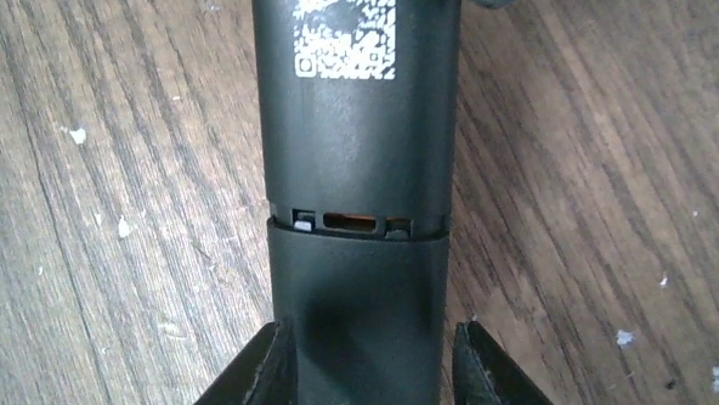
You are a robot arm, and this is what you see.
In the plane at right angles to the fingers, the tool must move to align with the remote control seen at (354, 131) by 0.8 cm to the left and 4.2 cm up.
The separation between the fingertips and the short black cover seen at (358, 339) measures 0.8 cm.
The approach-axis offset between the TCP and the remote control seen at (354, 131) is 1.2 cm.
